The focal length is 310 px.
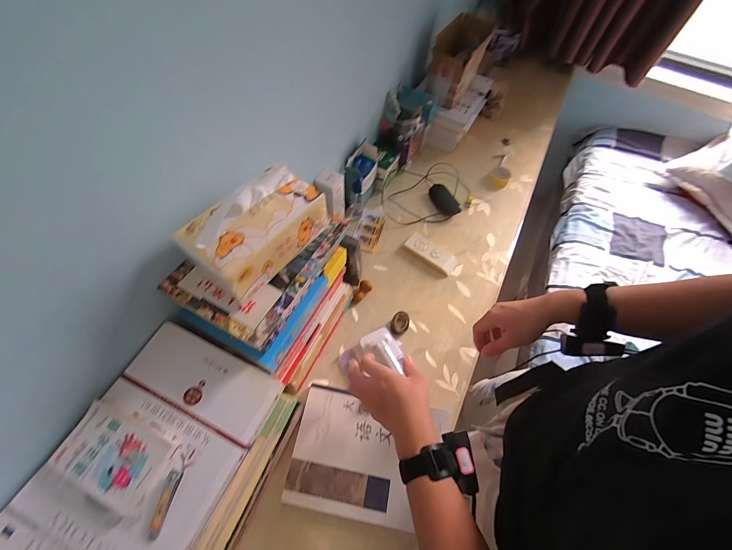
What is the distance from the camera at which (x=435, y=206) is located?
867mm

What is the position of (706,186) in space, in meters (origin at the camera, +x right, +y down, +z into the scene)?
(1.227, -0.320, 1.133)

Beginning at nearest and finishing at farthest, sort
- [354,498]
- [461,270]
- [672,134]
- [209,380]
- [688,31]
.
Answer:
[209,380] → [354,498] → [461,270] → [688,31] → [672,134]

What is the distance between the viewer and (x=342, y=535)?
0.491 m

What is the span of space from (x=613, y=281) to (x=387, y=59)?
1058 millimetres

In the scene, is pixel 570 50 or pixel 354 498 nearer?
pixel 354 498

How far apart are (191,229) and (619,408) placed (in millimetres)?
433

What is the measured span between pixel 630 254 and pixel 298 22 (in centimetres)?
137.4

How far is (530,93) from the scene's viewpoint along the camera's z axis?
3.974ft

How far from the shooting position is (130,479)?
0.319m

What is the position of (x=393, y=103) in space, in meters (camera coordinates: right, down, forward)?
(0.071, -0.440, 0.805)

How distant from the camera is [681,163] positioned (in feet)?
4.056

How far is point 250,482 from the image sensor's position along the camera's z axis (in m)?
0.449

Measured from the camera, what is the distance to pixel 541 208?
1412mm

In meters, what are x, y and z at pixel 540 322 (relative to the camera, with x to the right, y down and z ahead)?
(0.246, 0.067, 0.443)

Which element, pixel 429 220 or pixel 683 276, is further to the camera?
pixel 683 276

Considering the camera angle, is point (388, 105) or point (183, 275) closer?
point (183, 275)

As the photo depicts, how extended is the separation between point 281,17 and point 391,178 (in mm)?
705

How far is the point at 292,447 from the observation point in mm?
525

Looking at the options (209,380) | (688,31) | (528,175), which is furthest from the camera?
(688,31)

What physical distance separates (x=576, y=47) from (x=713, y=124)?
63.3cm

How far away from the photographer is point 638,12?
1129 mm

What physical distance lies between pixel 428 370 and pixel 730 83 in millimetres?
1655
